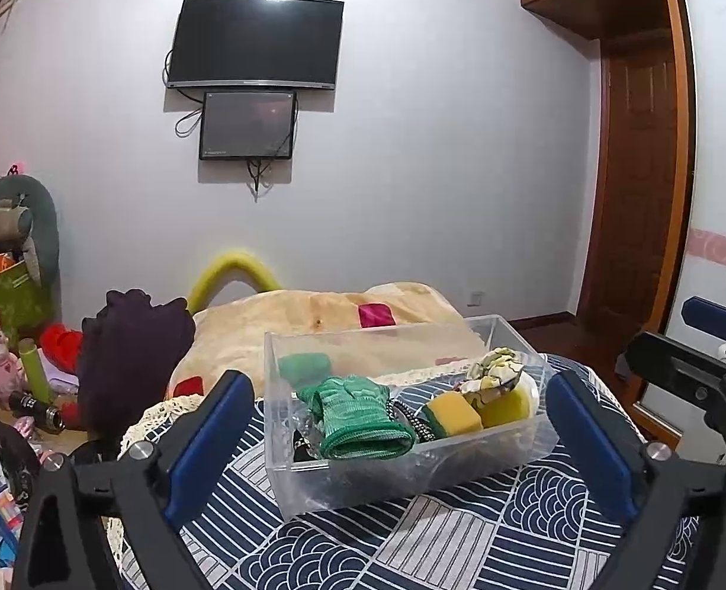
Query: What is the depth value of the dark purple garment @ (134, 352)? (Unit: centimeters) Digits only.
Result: 65.6
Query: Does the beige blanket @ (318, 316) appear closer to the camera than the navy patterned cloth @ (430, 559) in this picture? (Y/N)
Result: N
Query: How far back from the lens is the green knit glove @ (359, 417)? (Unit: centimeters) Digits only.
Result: 23.1
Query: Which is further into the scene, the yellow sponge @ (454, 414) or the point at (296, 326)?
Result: point at (296, 326)
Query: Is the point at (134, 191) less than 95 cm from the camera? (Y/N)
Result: N
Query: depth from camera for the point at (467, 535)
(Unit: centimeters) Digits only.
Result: 23.1
